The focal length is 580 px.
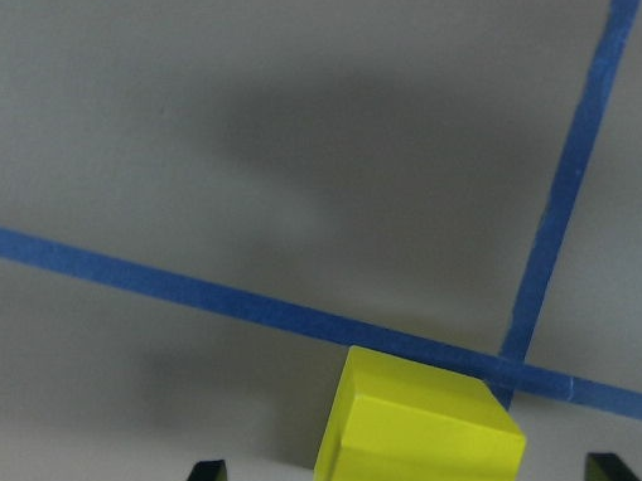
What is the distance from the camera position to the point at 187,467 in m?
0.208

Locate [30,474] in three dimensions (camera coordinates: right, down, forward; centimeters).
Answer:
(-10.1, 8.2, 20.8)

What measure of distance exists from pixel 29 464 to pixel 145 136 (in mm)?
121

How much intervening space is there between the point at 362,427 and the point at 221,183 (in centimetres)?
9.3

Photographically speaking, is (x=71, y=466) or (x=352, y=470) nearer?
(x=352, y=470)

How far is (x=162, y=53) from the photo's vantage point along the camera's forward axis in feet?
0.642

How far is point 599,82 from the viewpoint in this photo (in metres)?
0.196

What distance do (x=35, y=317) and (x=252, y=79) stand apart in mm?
109

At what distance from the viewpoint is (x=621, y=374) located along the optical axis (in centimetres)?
20.5

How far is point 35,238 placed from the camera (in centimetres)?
20.0

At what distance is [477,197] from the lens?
0.200 m

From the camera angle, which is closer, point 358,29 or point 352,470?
point 352,470

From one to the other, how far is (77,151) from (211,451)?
0.112 metres

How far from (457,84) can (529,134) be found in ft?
0.099

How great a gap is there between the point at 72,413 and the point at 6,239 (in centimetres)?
6.3

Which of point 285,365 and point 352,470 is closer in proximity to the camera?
point 352,470

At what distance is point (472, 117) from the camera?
19.7cm

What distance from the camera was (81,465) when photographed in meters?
0.208

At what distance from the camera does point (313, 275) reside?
202 millimetres

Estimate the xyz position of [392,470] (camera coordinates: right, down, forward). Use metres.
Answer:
(0.020, 0.063, 0.157)

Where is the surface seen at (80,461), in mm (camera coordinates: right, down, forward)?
(-84, 78, 208)
